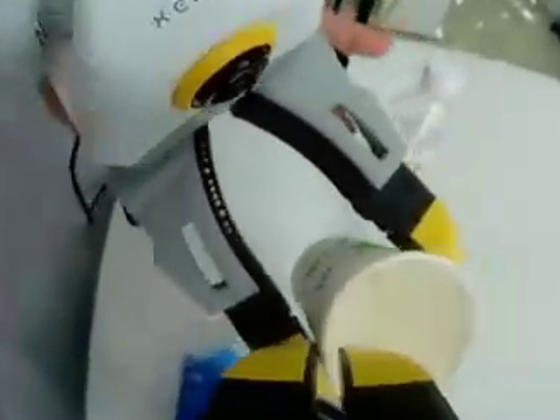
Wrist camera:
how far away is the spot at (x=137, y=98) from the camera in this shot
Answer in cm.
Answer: 6.4 cm
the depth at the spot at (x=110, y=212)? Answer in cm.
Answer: 35.3 cm
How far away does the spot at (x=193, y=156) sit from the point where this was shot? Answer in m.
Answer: 0.118 m
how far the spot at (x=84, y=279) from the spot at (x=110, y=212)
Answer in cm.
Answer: 7.6 cm
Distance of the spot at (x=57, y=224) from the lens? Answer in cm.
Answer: 33.4 cm
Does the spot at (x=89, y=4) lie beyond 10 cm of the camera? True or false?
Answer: False
